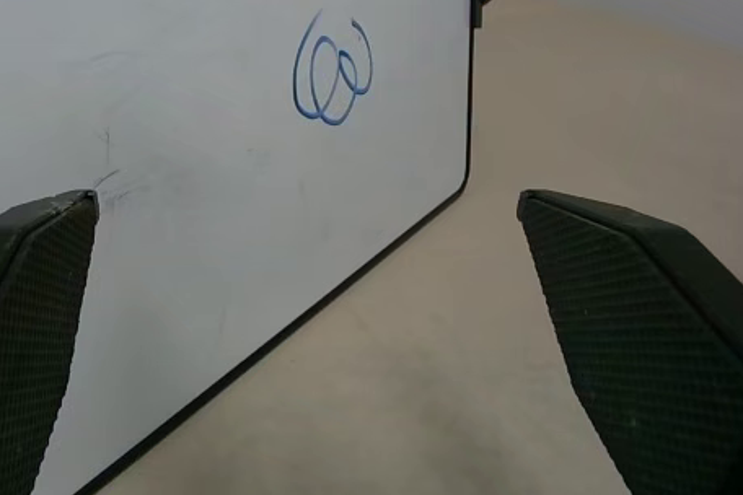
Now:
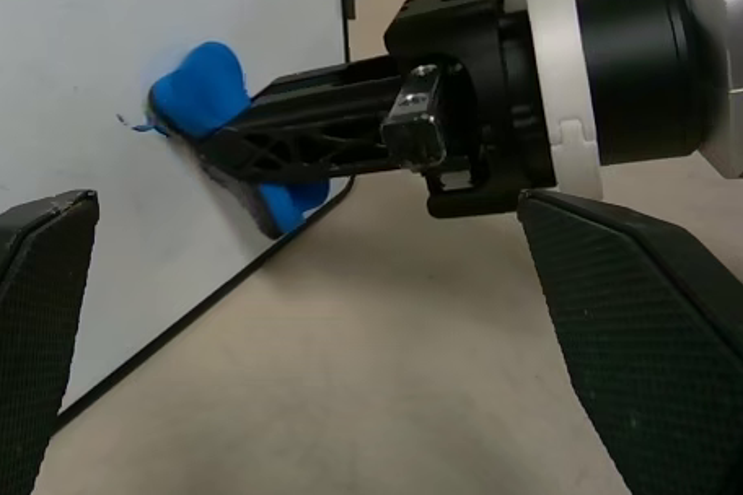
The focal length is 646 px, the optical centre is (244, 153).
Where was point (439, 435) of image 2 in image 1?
[536, 451]
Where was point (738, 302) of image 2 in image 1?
on the gripper
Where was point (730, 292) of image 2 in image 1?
on the gripper
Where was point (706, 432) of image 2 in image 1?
on the gripper
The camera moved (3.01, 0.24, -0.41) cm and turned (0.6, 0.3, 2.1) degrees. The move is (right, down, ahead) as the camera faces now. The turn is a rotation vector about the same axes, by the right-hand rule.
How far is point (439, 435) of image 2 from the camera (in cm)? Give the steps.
Match in image 1: (536, 451)
Lens distortion: small
With the camera's turn undone = (536, 451) rotated by (-0.6, -0.3, -2.1) degrees = (544, 448)
Shift in x = 544 - 439 = 105 px
Pixels from centre = 544 - 244 = 300 px
Depth = (focal length * move right - pixels from centre * move ahead) / shift = (646 * 3.01 - 300 * (-0.41)) / 105 = (1944.46 - (-123)) / 105 = 2067.46 / 105 = 19.7 cm
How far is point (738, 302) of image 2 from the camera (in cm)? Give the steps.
Match in image 1: it moves with the camera, so can't triangulate
Depth by eye ~ 6.5 cm
